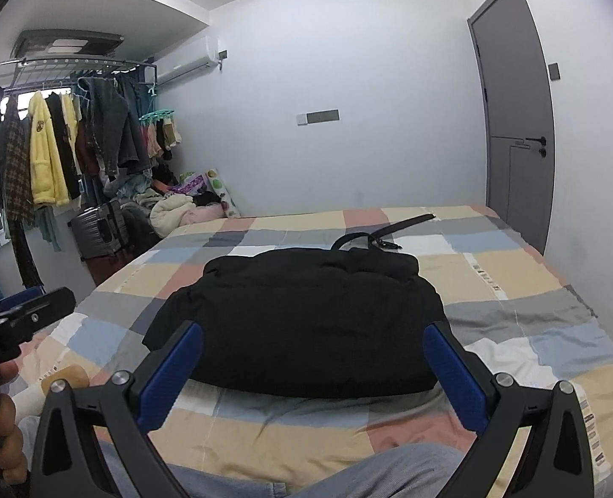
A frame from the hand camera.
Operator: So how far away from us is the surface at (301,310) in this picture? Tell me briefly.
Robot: Roughly 389 millimeters.
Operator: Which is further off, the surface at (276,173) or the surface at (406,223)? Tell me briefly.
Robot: The surface at (276,173), by depth.
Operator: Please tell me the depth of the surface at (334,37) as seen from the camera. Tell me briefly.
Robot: Approximately 1596 millimeters.
